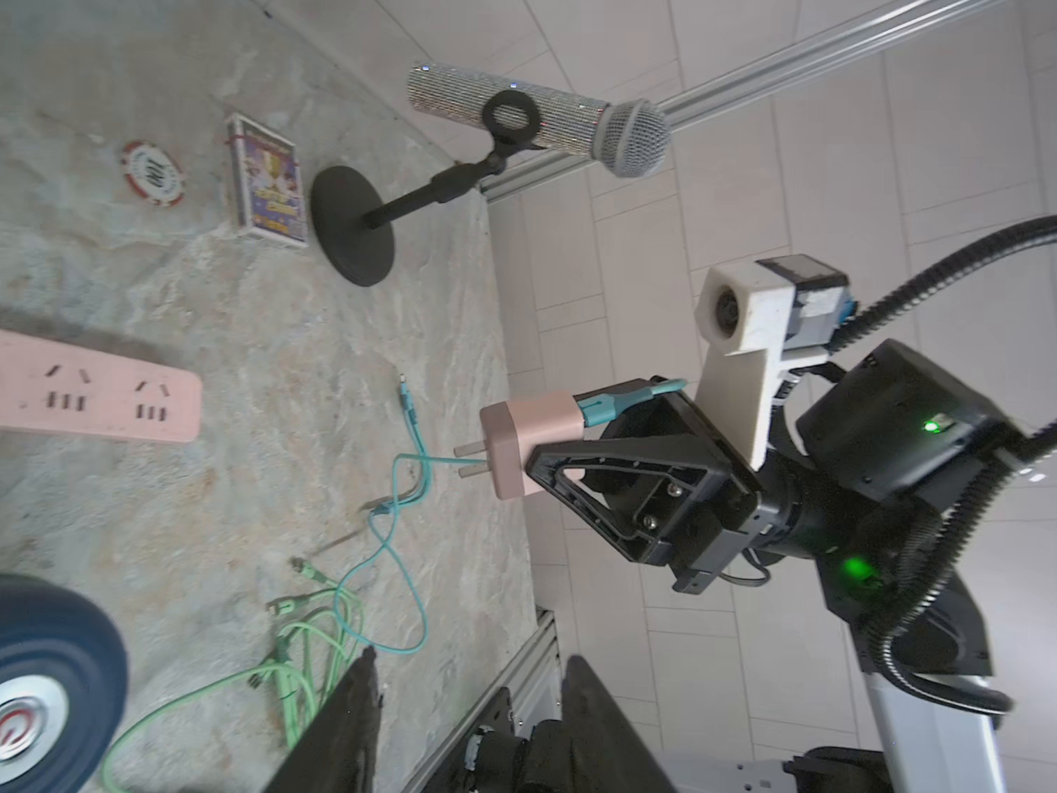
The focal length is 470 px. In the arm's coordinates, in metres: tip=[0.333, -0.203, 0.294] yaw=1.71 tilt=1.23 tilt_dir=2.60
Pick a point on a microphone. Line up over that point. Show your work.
Microphone: pixel (619, 135)
Going straight down, the gripper lands at: (85, 635)
Gap right in the image ≈ 0.187 m
Gap up in the image ≈ 0.307 m
Image right, in the arm's axes = (cos(yaw), sin(yaw)) = (cos(1.71), sin(1.71)) = (-0.139, 0.990)
Image up, in the arm's axes = (-sin(yaw), cos(yaw)) = (-0.990, -0.139)
Move = gap right · image right + gap up · image up = 0.187 · (-0.139, 0.990) + 0.307 · (-0.990, -0.139) = (-0.330, 0.142) m
New position = tip + move = (0.333, -0.203) + (-0.330, 0.142) = (0.003, -0.061) m
Length of the move = √((-0.330)² + 0.142²) = 0.359 m
Already lined up (within 0.02 m)? 0.359 ≥ 0.02, so no
